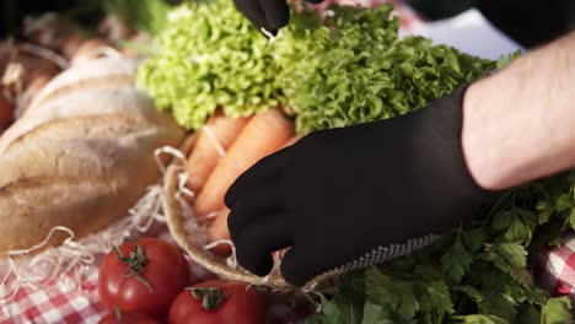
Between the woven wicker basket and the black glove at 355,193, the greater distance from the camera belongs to the woven wicker basket.
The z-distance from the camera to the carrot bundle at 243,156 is 0.787m.
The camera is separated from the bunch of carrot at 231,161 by 0.792m.
